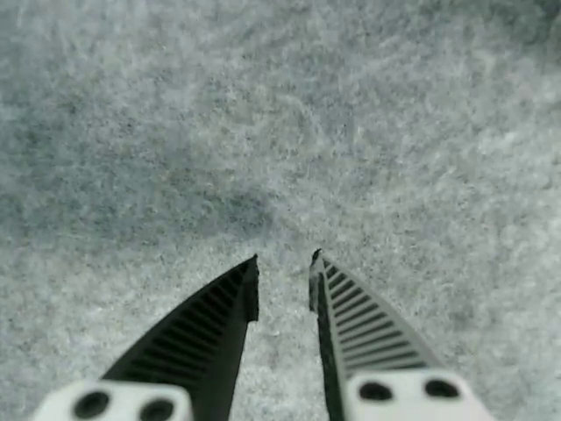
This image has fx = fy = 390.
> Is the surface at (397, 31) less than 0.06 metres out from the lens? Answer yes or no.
No.
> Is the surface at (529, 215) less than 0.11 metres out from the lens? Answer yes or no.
No.
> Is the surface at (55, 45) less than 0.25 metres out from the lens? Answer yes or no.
Yes.
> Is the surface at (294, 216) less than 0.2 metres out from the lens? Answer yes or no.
Yes.
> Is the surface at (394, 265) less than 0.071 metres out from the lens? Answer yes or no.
No.
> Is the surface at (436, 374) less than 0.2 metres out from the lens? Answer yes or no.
Yes.
